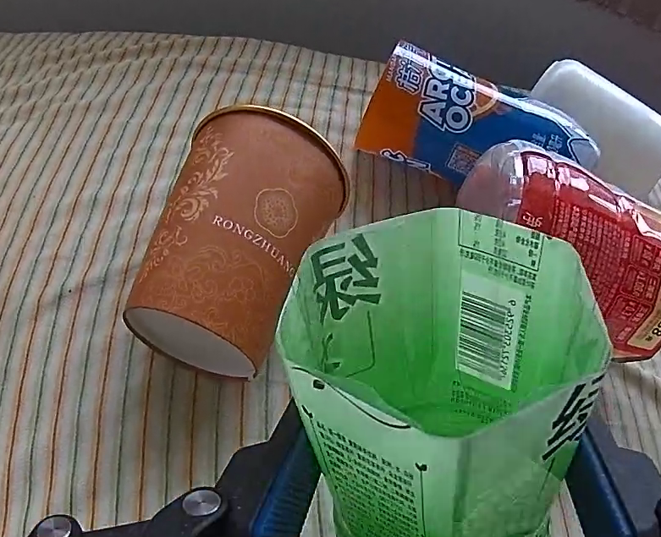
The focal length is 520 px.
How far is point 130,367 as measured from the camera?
19.2 centimetres

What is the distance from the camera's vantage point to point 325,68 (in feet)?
1.098

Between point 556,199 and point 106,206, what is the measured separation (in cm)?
19.9

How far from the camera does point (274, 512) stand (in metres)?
0.081

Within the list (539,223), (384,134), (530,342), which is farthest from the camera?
(384,134)

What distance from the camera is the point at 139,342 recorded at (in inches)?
7.84

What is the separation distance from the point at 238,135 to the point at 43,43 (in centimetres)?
23.2

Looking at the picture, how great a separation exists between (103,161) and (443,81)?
0.585 ft

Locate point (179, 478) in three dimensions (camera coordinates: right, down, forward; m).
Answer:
(-0.057, 0.074, 0.172)

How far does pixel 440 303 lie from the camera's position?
11.8 centimetres

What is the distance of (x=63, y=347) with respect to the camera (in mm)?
190

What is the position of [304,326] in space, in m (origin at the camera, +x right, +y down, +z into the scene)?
(-0.005, 0.011, 0.100)

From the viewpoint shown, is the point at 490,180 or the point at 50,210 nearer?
the point at 490,180

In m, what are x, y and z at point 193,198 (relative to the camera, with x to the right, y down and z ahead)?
(-0.047, -0.024, 0.174)

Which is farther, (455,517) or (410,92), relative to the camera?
(410,92)

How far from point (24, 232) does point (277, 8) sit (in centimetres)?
29.8

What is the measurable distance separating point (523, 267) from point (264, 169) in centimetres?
10.4

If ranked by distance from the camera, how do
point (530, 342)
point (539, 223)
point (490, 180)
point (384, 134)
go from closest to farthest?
point (530, 342)
point (539, 223)
point (490, 180)
point (384, 134)

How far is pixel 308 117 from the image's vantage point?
11.75 inches

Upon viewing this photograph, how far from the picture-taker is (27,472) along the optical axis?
0.158 m

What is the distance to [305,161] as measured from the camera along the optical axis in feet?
0.616

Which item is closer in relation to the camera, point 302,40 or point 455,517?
point 455,517

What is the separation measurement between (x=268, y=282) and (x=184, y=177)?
53 millimetres
